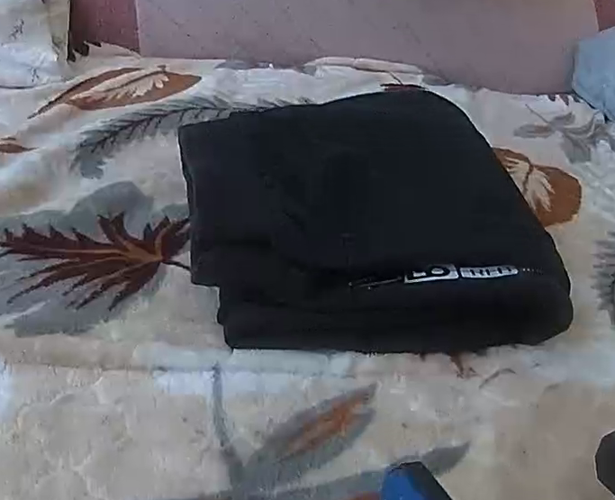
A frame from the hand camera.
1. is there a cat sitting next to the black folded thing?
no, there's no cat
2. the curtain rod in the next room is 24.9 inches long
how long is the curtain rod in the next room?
the curtain rod is 24.9 inches long.
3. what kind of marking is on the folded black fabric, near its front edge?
a strip of white lettering
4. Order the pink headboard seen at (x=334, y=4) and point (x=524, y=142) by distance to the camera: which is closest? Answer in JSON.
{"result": "point (x=524, y=142)"}
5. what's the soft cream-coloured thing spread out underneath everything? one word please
blanket
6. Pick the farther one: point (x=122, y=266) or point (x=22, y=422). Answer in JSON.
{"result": "point (x=122, y=266)"}
